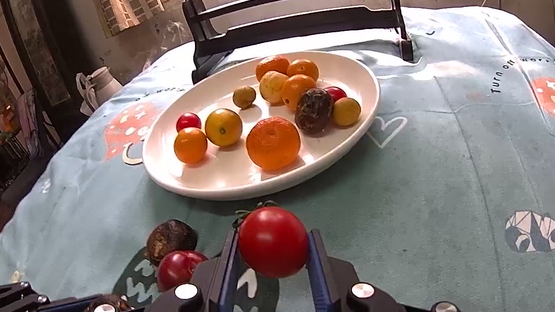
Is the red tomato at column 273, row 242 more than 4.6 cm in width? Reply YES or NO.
NO
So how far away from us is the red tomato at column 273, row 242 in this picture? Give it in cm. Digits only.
10
